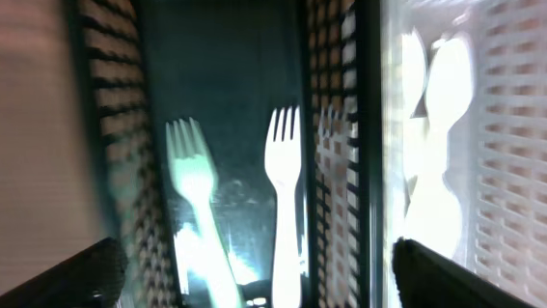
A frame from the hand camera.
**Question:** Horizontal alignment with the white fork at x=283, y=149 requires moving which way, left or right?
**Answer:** The white fork at x=283, y=149? right.

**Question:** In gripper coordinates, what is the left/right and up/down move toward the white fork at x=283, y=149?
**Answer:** Move the gripper 0.7 inches right and 1.0 inches down.

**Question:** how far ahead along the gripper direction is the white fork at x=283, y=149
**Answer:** 4.8 inches or so.

